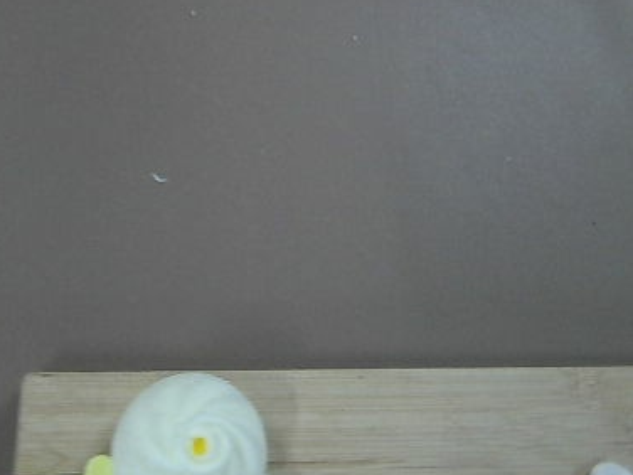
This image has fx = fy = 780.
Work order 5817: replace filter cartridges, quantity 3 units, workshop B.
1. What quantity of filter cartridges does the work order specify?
3 units
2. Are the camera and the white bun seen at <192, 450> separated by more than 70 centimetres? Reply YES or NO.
NO
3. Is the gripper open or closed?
The gripper's state cannot be determined with certainty, as its fingers are not clearly visible in the photo.
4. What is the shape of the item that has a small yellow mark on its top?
Round, with swirled ridges
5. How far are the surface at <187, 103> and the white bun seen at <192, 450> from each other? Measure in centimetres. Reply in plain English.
It's about 17.8 centimetres.
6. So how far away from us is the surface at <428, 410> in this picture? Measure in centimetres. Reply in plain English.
I'd say 34.4 centimetres.
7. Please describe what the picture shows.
The picture shows a white, swirled, bun-like object with a yellow centre on a light wooden board, against a plain greyish-brown surface, with small parts of a yellow object and a white object visible near the bottom edge.
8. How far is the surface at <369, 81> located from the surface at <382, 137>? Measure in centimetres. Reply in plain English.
They're about 3.2 centimetres apart.
